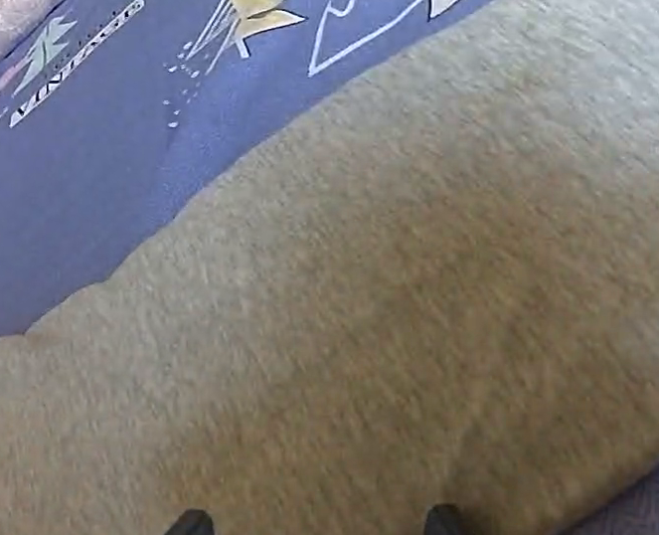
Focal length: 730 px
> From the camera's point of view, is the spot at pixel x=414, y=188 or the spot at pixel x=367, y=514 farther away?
Of the spot at pixel x=367, y=514 and the spot at pixel x=414, y=188, the more remote from the camera is the spot at pixel x=414, y=188.
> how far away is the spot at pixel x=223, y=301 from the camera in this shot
Measured from the camera, the spot at pixel x=223, y=301 is 21.4 centimetres away.
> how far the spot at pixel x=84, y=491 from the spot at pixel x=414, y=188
Measured in 3D, the distance from the spot at pixel x=84, y=491 to the spot at pixel x=414, y=188 is 13.1 centimetres.
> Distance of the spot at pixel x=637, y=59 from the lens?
The spot at pixel x=637, y=59 appears at a camera distance of 18.8 centimetres.
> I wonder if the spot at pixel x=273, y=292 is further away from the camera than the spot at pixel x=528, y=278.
yes
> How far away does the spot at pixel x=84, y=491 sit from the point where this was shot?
From the lens, the spot at pixel x=84, y=491 is about 21.0 centimetres away.
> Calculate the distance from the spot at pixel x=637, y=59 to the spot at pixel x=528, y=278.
The Euclidean distance from the spot at pixel x=637, y=59 to the spot at pixel x=528, y=278 measures 7.3 centimetres.
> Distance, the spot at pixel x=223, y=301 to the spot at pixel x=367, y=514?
The segment joining the spot at pixel x=223, y=301 and the spot at pixel x=367, y=514 has a length of 7.9 centimetres.
